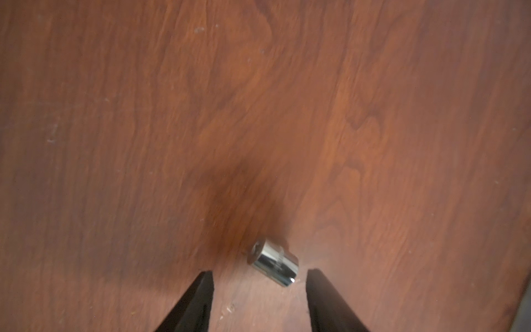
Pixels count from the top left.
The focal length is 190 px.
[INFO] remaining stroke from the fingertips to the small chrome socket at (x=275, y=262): 5mm
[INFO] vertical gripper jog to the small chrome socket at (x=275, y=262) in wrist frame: 2mm up
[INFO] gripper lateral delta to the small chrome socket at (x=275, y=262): 7mm to the right
